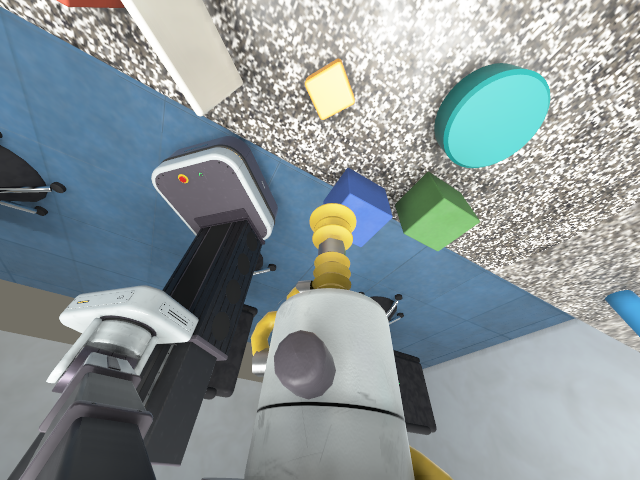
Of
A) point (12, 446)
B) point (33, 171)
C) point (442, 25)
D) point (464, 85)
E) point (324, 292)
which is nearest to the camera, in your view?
point (324, 292)

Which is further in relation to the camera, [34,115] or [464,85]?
[34,115]

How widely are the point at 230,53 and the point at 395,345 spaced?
3302 millimetres

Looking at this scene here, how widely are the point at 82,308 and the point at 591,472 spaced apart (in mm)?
3588

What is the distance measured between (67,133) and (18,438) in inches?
159.74

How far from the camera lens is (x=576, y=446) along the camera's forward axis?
6.616ft

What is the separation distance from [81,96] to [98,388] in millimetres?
1473

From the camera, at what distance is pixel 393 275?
6.507 feet

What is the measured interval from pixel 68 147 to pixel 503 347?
4.264 meters

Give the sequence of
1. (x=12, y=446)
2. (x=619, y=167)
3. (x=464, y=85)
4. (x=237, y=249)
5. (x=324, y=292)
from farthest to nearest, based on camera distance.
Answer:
(x=12, y=446), (x=237, y=249), (x=619, y=167), (x=464, y=85), (x=324, y=292)

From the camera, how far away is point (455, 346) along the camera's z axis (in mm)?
2925

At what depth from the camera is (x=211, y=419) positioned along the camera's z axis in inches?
149.70

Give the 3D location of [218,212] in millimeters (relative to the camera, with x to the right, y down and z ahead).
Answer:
(-552, -149, 1267)

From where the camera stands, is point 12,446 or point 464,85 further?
point 12,446

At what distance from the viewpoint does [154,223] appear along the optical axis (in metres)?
1.690

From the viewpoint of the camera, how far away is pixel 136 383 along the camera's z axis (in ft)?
1.457

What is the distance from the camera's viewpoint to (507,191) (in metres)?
0.451

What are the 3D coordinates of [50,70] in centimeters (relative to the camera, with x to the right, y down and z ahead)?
(-122.2, -76.8, 105.7)

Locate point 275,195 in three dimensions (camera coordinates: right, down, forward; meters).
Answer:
(-0.281, -0.281, 1.472)

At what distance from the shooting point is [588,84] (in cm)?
32.7

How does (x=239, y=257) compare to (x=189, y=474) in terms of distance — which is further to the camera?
(x=189, y=474)

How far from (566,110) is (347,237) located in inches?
18.59

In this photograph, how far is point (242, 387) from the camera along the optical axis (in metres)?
4.287
